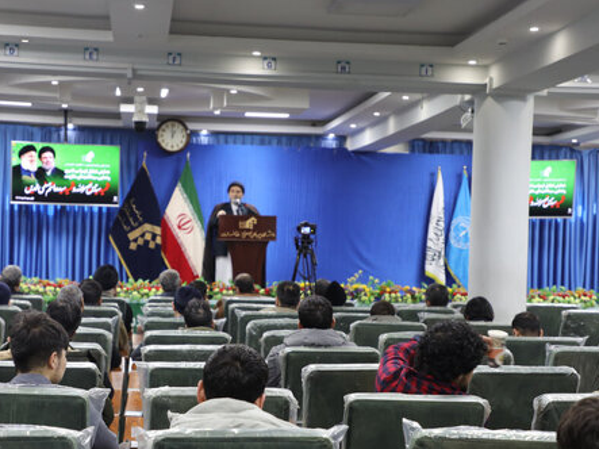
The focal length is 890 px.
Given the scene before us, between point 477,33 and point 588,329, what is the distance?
285cm

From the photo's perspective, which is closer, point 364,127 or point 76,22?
point 76,22

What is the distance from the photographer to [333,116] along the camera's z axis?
15.3 meters

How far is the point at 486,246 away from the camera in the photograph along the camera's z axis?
9630 mm

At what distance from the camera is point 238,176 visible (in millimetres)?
15366

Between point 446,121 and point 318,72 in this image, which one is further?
point 446,121

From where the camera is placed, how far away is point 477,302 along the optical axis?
655 centimetres

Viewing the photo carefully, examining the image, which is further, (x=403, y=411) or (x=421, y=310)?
(x=421, y=310)

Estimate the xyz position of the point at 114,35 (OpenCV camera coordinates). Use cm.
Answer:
(-174, -177, 843)

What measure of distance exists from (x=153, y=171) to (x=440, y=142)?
17.7ft

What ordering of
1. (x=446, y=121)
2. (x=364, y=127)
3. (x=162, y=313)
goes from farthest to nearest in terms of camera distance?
(x=364, y=127) → (x=446, y=121) → (x=162, y=313)

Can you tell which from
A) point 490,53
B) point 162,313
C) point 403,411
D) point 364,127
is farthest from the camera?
point 364,127

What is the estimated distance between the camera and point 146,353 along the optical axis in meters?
4.20

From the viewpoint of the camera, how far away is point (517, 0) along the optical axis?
7.70 m

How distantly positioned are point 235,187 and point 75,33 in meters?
6.28

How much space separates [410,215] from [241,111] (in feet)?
12.5

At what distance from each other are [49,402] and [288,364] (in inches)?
70.4

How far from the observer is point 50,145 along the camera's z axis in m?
14.4

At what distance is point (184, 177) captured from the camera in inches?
598

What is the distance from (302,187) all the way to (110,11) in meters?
8.22

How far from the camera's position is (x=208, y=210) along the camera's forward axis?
15.3m

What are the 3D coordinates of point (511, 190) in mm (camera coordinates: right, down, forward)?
(2246, -363, 9583)

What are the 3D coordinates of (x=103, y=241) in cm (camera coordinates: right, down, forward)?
(-342, 29, 1550)
